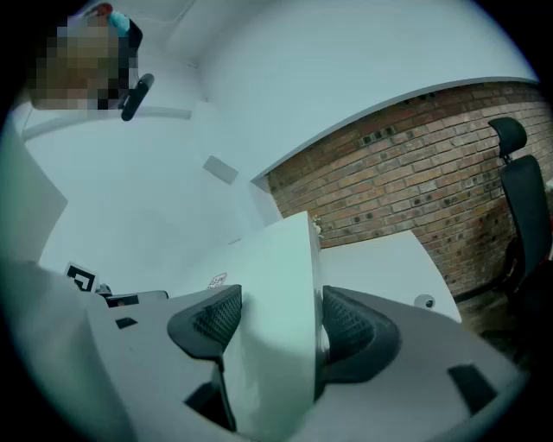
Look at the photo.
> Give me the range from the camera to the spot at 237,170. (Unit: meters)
0.894 m
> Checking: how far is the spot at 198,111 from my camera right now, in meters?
0.823 m
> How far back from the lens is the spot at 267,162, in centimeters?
79.0 cm
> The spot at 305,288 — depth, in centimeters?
8.5 cm
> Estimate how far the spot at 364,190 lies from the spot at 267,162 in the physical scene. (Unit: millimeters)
618 mm
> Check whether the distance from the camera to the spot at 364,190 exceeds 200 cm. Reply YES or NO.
NO
